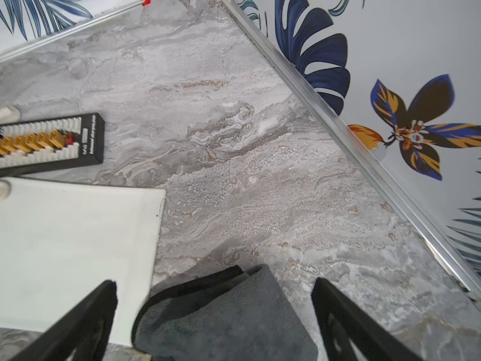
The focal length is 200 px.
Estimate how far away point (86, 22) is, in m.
0.382
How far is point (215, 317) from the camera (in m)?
0.206
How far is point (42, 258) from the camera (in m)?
0.236
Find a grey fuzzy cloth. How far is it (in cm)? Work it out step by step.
Pixel: (225, 316)
Edge pixels: (139, 312), (295, 312)
Apparent span = 295 - 139 = 156 px
Physical span ≈ 16.4 cm
Distance from the camera = focal length × physical span / apparent span = 200 × 16.4 / 156 = 21.0 cm
